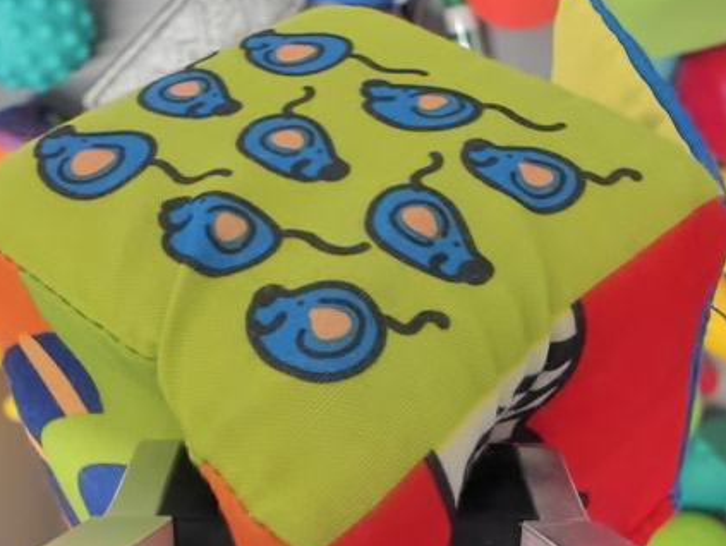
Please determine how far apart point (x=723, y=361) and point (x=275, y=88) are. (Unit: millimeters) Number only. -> 481
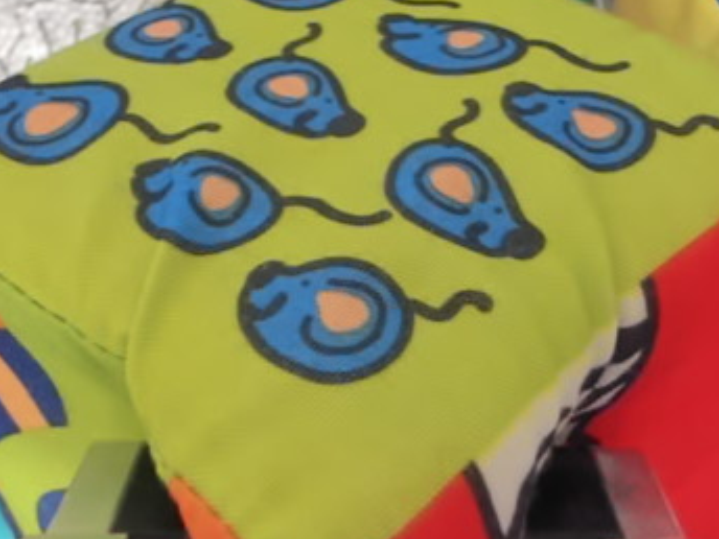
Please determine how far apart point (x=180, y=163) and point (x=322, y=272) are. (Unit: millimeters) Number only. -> 20
